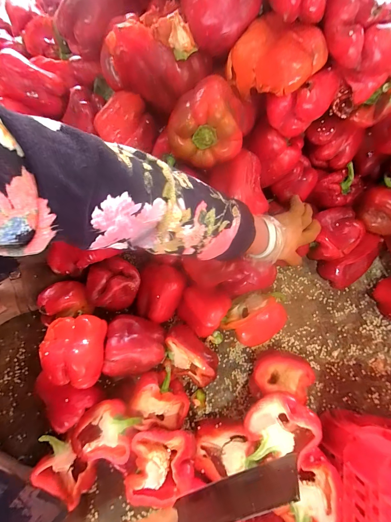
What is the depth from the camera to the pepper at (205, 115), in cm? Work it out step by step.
Edges: (207, 76), (207, 169)
Real size across the view ≈ 13.2 cm
Size in the image = 169 − 76 = 93 px
Focal length ≈ 250 px
Distance from the camera = focal length × real size ÷ size in the image = 250 × 13.2 ÷ 93 = 35.5 cm
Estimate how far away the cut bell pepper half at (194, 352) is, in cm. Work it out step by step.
Edges: (166, 334), (213, 380)
Real size across the view ≈ 11.9 cm
Size in the image = √((213 − 166)² + (380 − 334)²) = 66 px
Distance from the camera = focal length × real size ÷ size in the image = 250 × 11.9 ÷ 66 = 45.1 cm
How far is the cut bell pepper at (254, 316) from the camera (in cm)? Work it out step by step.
Edges: (274, 297), (239, 342)
Real size across the view ≈ 10.8 cm
Size in the image = √((274 − 239)² + (342 − 297)²) = 57 px
Distance from the camera = focal length × real size ÷ size in the image = 250 × 10.8 ÷ 57 = 47.4 cm
